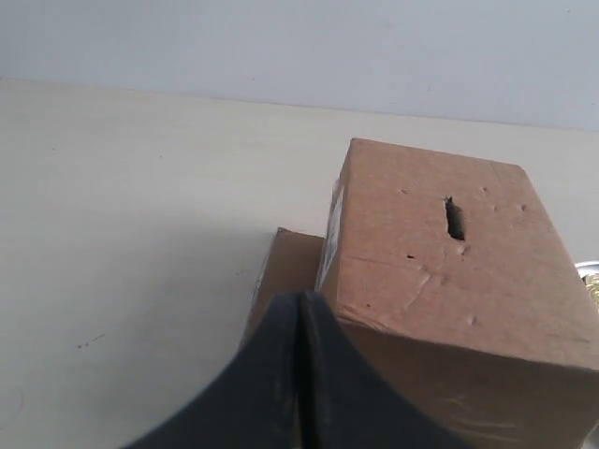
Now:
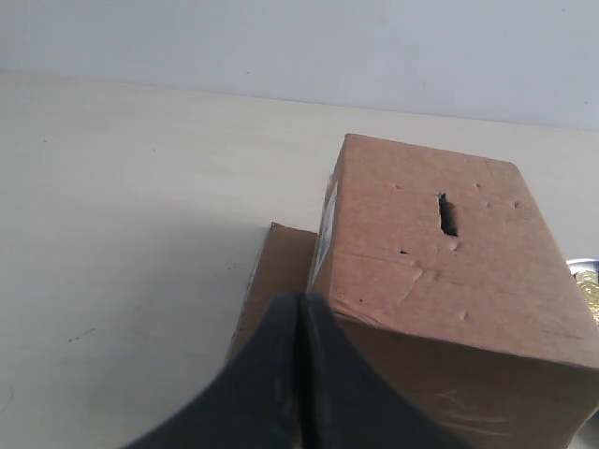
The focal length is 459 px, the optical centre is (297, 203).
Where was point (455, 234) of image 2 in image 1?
[462, 238]
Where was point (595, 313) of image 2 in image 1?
out of view
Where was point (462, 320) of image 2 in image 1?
[470, 325]
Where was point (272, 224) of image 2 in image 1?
[279, 229]
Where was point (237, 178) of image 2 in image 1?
[243, 183]
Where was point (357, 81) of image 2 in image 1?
[362, 86]
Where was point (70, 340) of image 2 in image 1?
[79, 346]
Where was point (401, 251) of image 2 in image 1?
[409, 255]
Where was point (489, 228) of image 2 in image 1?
[497, 232]
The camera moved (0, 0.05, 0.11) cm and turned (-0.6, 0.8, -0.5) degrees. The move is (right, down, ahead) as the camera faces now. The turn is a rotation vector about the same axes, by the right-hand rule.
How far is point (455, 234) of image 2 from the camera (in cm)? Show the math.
In image 1: (462, 238)
Lens distortion: small
Without the rotation = (462, 238) rotated by (0.6, -0.8, 0.5) degrees = (454, 234)
Disparity in x = 454 - 455 = -1 px, too small to triangulate
Depth by eye ≈ 27.5 cm
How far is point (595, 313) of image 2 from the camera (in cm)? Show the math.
In image 1: out of view, so can't triangulate
Depth by eye ≈ 37.6 cm
